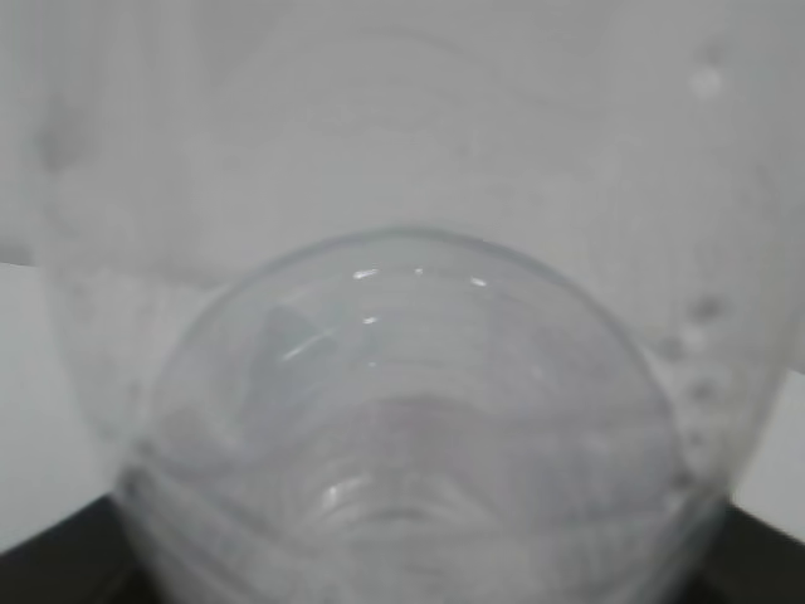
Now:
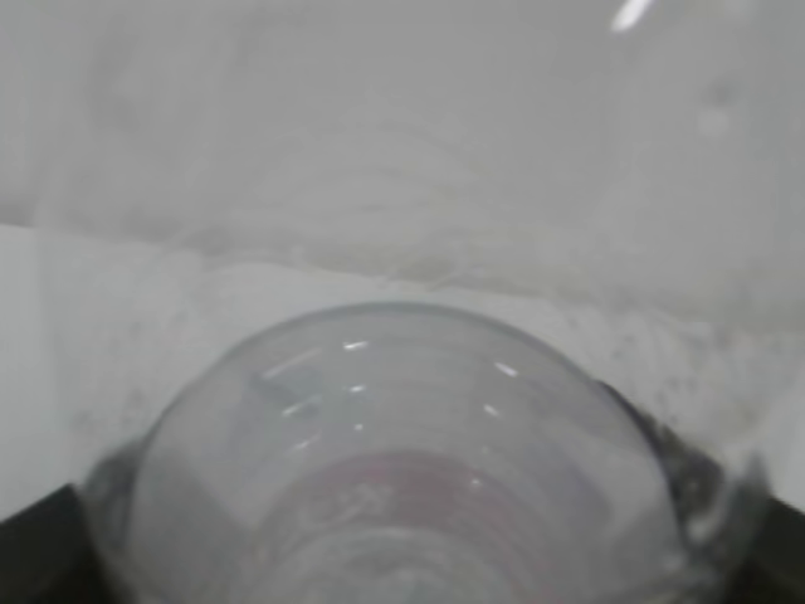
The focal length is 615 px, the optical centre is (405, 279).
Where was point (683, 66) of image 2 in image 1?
[539, 189]
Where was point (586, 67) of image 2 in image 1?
[481, 188]
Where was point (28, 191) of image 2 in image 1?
[105, 256]
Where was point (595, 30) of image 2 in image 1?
[484, 168]
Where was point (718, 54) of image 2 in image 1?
[558, 183]
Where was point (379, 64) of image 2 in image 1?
[353, 182]
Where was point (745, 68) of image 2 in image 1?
[575, 191]
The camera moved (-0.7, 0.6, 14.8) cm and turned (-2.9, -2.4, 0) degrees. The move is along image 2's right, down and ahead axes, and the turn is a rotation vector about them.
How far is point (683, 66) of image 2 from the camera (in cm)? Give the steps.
Same point in image 1: (539, 189)
Lens distortion: small
Corrected for the turn = (539, 189) rotated by (2.9, 2.4, 0) degrees = (568, 156)
Shift in x = 568 − 683 = -115 px
Pixels from centre = 568 − 405 = 163 px
Depth = (focal length × move right − pixels from centre × move ahead) ÷ shift = (615 × (-0.7) − 163 × 14.8) ÷ (-115) = (-430.5 − 2412.4) ÷ (-115) = -2842.9 ÷ (-115) = 24.7 cm
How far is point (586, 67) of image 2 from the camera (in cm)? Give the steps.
Same point in image 1: (481, 188)
Lens distortion: small
Corrected for the turn = (481, 188) rotated by (2.9, 2.4, 0) degrees = (508, 155)
Shift in y = 155 − 67 = 88 px
Pixels from centre = 155 − 279 = -124 px
Depth = (focal length × move down − pixels from centre × move ahead) ÷ shift = (615 × 0.6 − (-124) × 14.8) ÷ 88 = (369 − (-1835.2)) ÷ 88 = 2204.2 ÷ 88 = 25.0 cm
